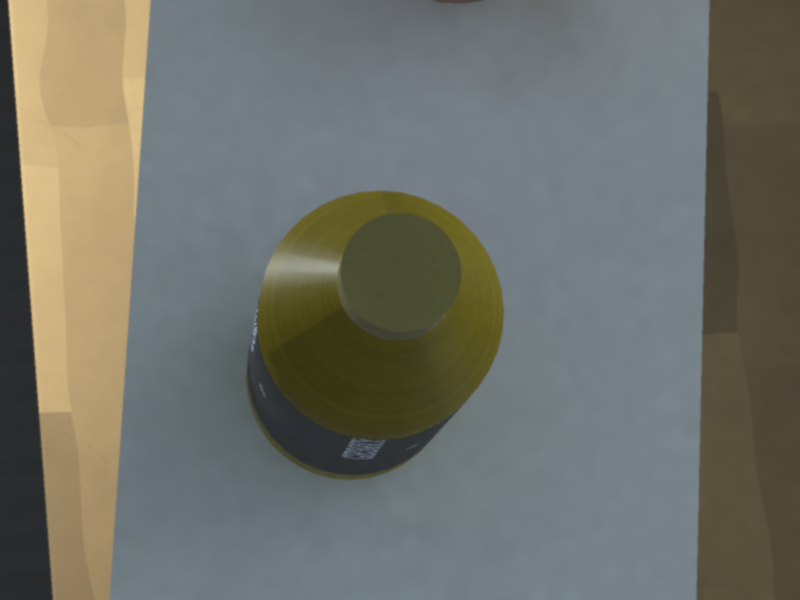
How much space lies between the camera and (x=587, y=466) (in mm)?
743

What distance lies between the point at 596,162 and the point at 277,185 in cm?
10.6

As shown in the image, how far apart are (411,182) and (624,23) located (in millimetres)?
91

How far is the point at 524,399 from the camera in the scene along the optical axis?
745 mm

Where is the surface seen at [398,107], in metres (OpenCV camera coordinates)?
(0.000, -0.063, 0.758)

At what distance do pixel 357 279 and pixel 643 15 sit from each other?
244 mm

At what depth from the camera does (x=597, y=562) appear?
73.8 cm

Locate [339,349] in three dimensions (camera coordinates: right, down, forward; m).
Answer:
(-0.016, 0.013, 0.593)

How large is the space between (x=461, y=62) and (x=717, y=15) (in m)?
0.758

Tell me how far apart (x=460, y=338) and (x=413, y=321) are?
37 mm

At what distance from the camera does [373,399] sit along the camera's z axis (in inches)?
23.73

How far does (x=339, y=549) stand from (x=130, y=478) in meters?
0.070

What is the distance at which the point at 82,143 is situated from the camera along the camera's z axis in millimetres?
1436

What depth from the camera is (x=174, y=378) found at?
2.412 ft

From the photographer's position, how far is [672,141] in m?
0.765

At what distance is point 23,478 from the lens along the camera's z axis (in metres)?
2.102

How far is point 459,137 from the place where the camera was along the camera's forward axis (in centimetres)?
75.8

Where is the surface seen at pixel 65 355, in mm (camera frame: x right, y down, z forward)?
(-205, 34, 1411)
